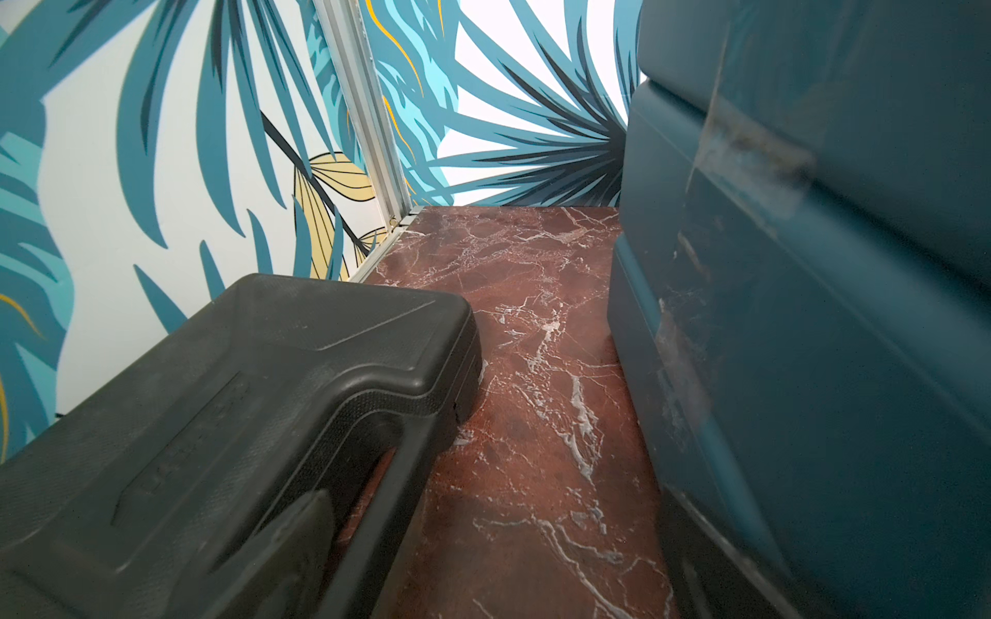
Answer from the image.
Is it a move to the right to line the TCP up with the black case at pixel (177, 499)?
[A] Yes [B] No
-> B
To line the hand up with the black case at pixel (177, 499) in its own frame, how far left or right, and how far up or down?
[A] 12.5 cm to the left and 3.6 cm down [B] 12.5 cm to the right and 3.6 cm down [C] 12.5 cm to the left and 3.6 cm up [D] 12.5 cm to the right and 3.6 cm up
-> A
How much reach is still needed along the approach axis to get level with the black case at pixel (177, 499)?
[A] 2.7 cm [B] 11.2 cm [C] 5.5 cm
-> A
